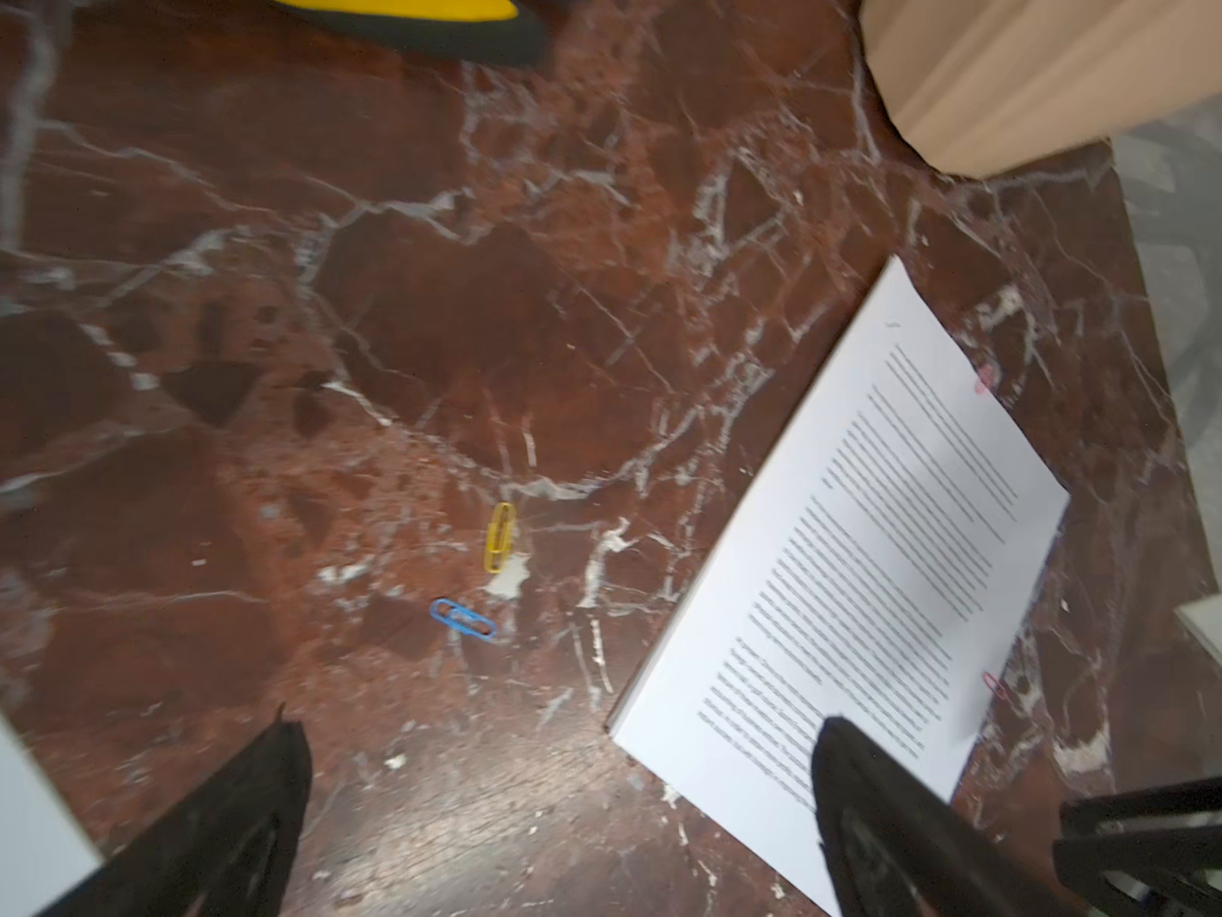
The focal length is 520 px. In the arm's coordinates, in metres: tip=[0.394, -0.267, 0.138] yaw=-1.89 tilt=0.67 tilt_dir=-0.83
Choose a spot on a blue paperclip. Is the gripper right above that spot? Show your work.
Blue paperclip: pixel (449, 613)
Going straight down, the gripper lands at: (447, 621)
Offset right in the picture ≈ 0.001 m
Offset up in the picture ≈ 0.003 m
Picture right, in the arm's axes = (cos(yaw), sin(yaw)) = (cos(-1.89), sin(-1.89)) = (-0.314, -0.949)
Picture up, in the arm's axes = (-sin(yaw), cos(yaw)) = (0.949, -0.314)
Move = offset right · picture right + offset up · picture up = 0.001 · (-0.314, -0.949) + 0.003 · (0.949, -0.314) = (0.003, -0.002) m
New position = tip + move = (0.394, -0.267) + (0.003, -0.002) = (0.397, -0.269) m
Length of the move = √(0.003² + (-0.002)²) = 0.004 m
Lined up (within 0.02 m)? 0.004 < 0.02, so yes
